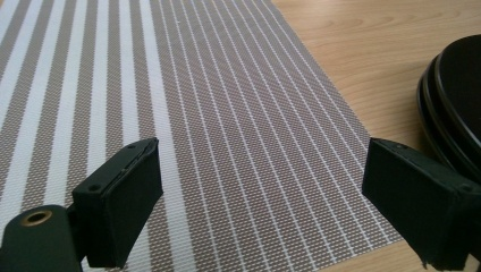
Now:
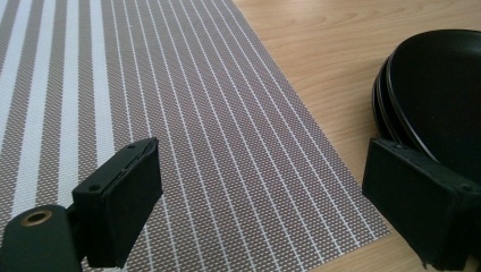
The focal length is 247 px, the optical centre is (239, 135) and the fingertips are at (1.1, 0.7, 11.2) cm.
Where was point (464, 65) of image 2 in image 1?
out of view
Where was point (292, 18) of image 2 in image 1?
[329, 20]
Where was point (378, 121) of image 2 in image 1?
[425, 121]
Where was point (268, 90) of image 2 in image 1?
[310, 86]
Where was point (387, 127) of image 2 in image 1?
[435, 125]
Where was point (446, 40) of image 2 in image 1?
out of view
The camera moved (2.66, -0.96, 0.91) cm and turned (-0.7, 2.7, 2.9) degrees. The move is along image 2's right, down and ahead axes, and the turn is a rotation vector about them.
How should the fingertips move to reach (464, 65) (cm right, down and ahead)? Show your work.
In image 1: out of view, so can't triangulate
Estimated depth ≈ 20.7 cm
Right of the camera ≈ 19.1 cm
Down from the camera ≈ -6.0 cm
Offset = (right, down, depth) − fingertips = (19.1, -6.0, 20.7) − (1.1, 0.7, 11.2) = (18.0, -6.7, 9.5) cm
Between the fingers? no
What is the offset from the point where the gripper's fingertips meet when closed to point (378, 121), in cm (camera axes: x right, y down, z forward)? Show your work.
In image 1: (425, 121)
Lens distortion: small
With the camera's turn undone = (425, 121) rotated by (0.7, -2.7, -2.9) degrees = (407, 110)
Shift in x = 407 − 378 = 29 px
Pixels from centre = 407 − 239 = 168 px
Depth = (focal length × move right − pixels from centre × move ahead) ÷ shift = (247 × 2.66 − 168 × 0.91) ÷ 29 = (657.02 − 152.88) ÷ 29 = 504.14 ÷ 29 = 17.4 cm
Right of the camera = (x − centre x) × depth ÷ focal length = (378 − 239) × 17.4 ÷ 247 = 9.8 cm
Down from the camera = (y − centre y) × depth ÷ focal length = (121 − 135) × 17.4 ÷ 247 = -1.0 cm
Offset = (right, down, depth) − fingertips = (9.8, -1.0, 17.4) − (1.1, 0.7, 11.2) = (8.7, -1.7, 6.2) cm
Between the fingers? no
